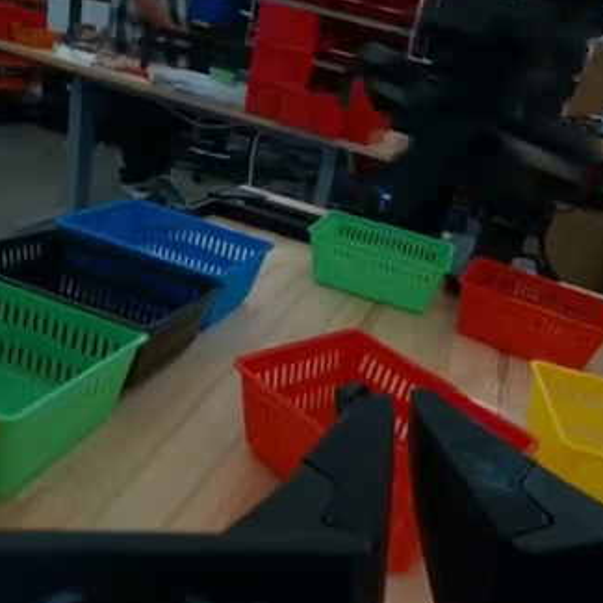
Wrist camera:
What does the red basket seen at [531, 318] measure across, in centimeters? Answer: 14.8cm.
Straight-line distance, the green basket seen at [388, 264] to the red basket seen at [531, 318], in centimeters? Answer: 15.9cm.
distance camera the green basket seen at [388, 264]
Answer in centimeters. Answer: 65.0cm.
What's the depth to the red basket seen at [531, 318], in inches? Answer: 23.9in.
